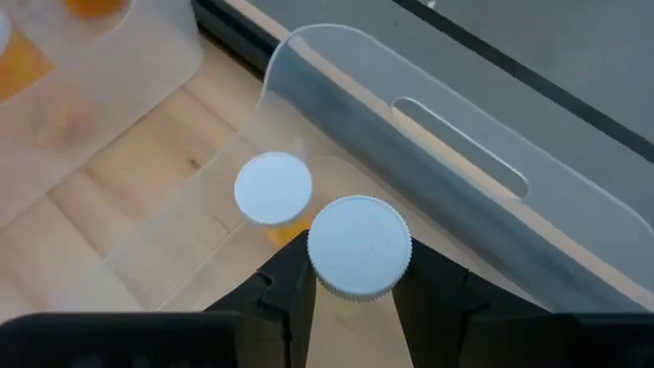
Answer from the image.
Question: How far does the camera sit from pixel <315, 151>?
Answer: 18.7 cm

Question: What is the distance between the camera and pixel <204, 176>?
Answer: 18.2 cm

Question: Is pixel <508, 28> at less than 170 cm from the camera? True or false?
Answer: true

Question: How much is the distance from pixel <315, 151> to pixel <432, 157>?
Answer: 6.7 cm

